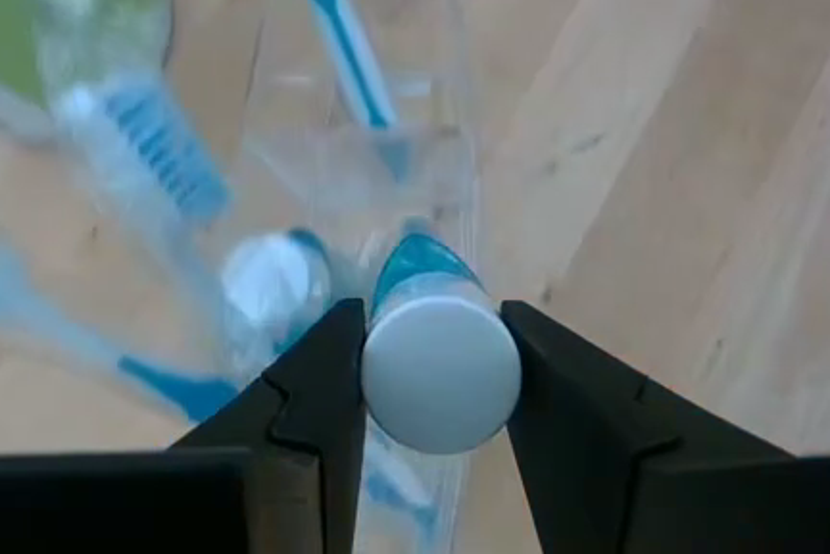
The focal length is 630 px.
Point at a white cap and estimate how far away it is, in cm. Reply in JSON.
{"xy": [439, 362], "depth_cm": 8.5}
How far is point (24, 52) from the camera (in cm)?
21.2
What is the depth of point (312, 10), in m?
0.271
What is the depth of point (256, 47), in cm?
27.1
